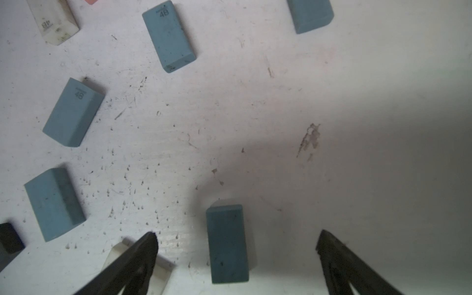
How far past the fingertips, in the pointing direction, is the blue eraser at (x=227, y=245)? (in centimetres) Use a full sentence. The approach-axis offset between the TCP and the blue eraser at (x=227, y=245) is 0.8 cm.
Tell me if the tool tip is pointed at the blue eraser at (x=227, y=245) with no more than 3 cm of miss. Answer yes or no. Yes
